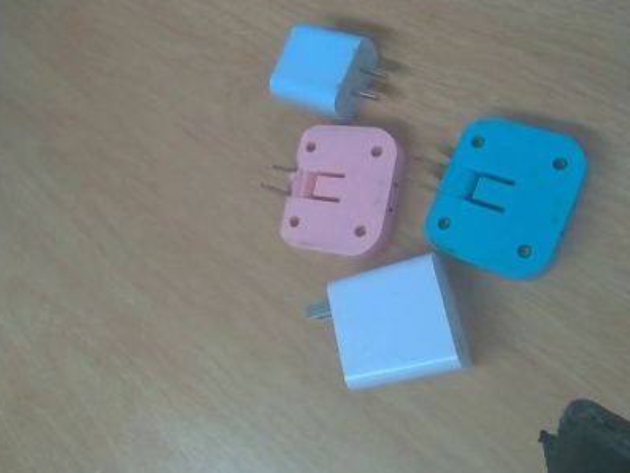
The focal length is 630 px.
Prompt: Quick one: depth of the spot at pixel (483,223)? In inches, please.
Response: 10.9 inches.

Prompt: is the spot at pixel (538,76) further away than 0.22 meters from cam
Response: Yes.

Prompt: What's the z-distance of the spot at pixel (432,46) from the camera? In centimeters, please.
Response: 32.4 centimeters.

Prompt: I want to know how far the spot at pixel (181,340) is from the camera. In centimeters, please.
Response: 34.8 centimeters.

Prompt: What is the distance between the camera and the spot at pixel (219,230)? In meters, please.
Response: 0.353 meters.

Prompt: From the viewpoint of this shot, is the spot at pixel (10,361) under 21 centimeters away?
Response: No.

